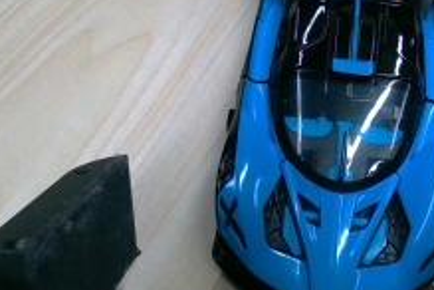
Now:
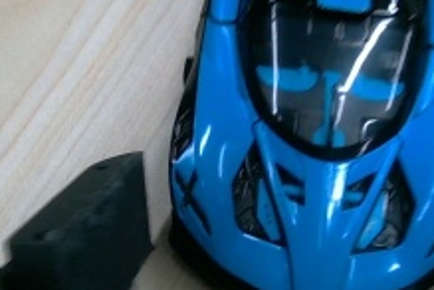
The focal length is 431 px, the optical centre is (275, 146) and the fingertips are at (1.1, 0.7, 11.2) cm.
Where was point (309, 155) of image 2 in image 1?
[324, 188]
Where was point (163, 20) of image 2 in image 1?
[208, 72]
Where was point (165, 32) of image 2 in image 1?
[209, 81]
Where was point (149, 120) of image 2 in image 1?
[196, 152]
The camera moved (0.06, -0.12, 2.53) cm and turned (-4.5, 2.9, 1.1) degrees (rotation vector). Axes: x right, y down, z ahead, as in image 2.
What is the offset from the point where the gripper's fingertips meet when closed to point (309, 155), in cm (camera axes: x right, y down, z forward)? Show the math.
Same point in image 1: (324, 188)
Lens distortion: small
With the camera's turn undone = (324, 188) rotated by (4.5, -2.9, -1.1) degrees = (302, 153)
Shift in x = 302 - 309 = -7 px, too small to triangulate
Depth by eye ≈ 9.0 cm
Right of the camera = (x - centre x) × depth / focal length = (309 - 275) × 9.0 / 431 = 0.7 cm
Down from the camera = (y - centre y) × depth / focal length = (155 - 146) × 9.0 / 431 = 0.2 cm
From the fingertips = (right, down, depth) - fingertips = (0.7, 0.2, 9.0) - (1.1, 0.7, 11.2) = (-0.4, -0.5, -2.2) cm
Is that point where the fingertips would close? maybe
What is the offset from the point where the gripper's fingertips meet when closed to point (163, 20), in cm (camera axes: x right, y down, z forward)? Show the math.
Same point in image 1: (208, 72)
Lens distortion: small
With the camera's turn undone = (208, 72) rotated by (4.5, -2.9, -1.1) degrees = (182, 37)
Shift in x = 182 - 163 = 19 px
Pixels from centre = 182 - 275 = -93 px
Depth = (focal length × move right - pixels from centre × move ahead) / shift = (431 × 0.06 - (-93) × 2.53) / 19 = (25.86 - (-235.29)) / 19 = 261.15 / 19 = 13.7 cm
Right of the camera = (x - centre x) × depth / focal length = (163 - 275) × 13.7 / 431 = -3.6 cm
Down from the camera = (y - centre y) × depth / focal length = (20 - 146) × 13.7 / 431 = -4.0 cm
From the fingertips = (right, down, depth) - fingertips = (-3.6, -4.0, 13.7) - (1.1, 0.7, 11.2) = (-4.7, -4.7, 2.5) cm
Is that point where the fingertips would close? no
